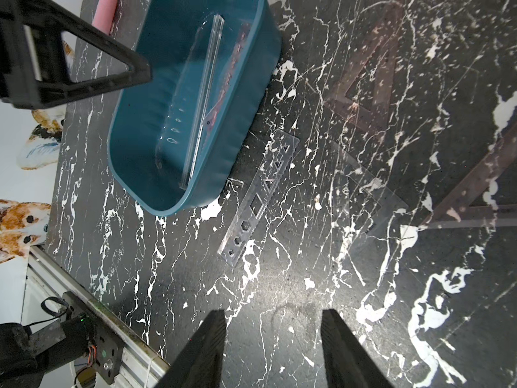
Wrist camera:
Input: Where is the reddish triangular ruler at <380, 39> left-right relative to the gripper fingers, and how far? Use cm. A rough figure will do.
Output: 9 cm right, approximately.
Input: What is the depth gap between the gripper fingertips and the reddish triangular ruler at <380, 39>, along the approach direction only? Use cm. A rough figure will do.
Output: I'd say 18 cm.
